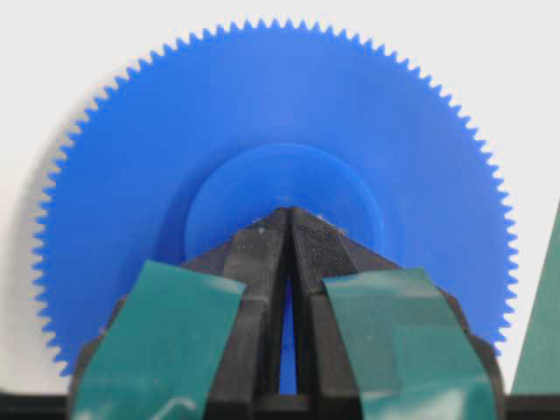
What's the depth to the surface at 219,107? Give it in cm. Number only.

16.6

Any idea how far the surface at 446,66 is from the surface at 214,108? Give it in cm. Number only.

8.0

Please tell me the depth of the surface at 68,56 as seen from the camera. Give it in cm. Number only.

17.7

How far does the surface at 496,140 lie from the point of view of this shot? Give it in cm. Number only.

18.6

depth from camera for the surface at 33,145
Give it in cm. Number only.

17.3

